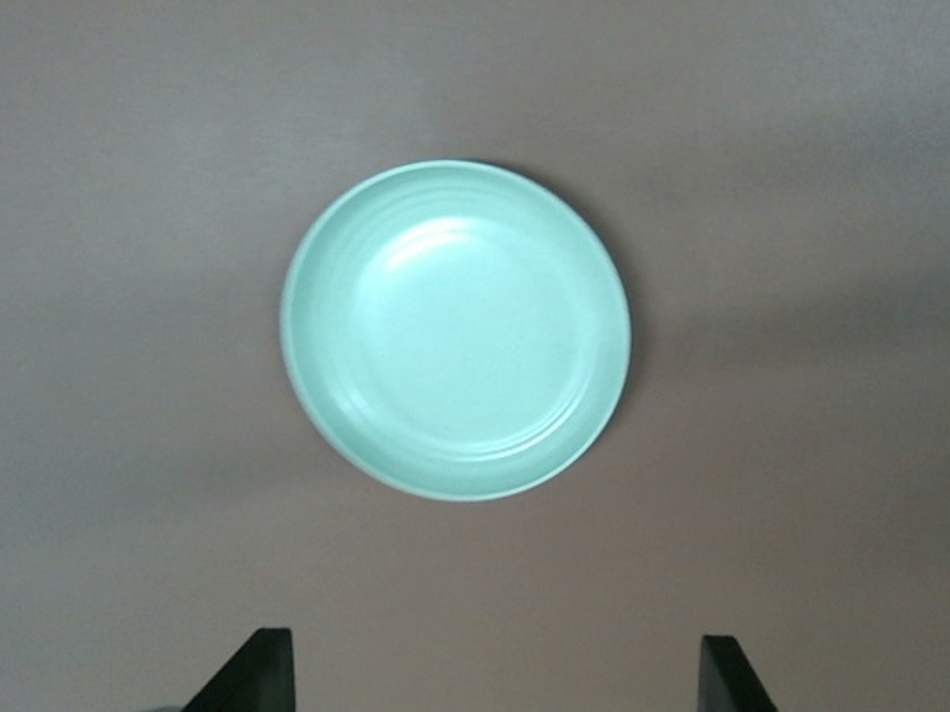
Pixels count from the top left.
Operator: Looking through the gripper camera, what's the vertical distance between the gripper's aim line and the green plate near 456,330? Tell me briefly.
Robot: It's 8.7 cm up.
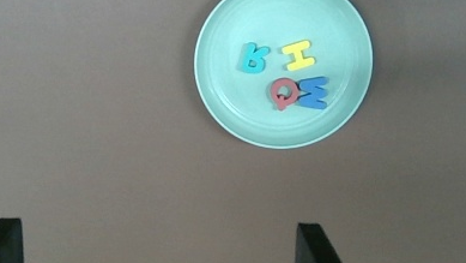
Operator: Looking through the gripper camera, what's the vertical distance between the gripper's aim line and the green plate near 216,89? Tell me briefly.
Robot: It's 0.5 cm up.
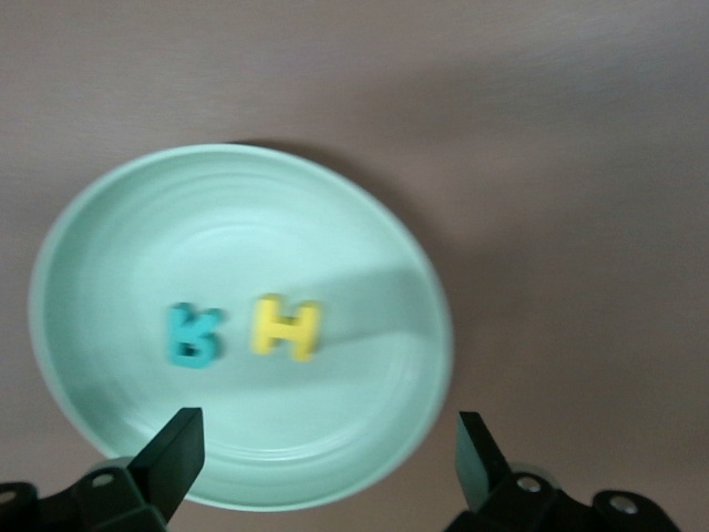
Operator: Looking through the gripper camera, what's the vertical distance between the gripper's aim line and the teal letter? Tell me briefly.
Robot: It's 2.4 cm up.
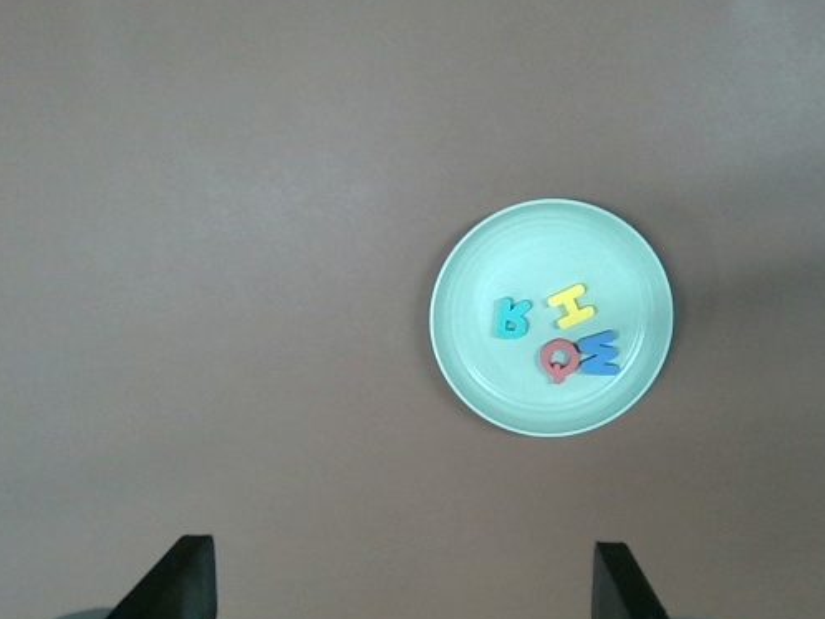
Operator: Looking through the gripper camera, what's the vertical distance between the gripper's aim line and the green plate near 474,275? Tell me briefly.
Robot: It's 7.6 cm up.
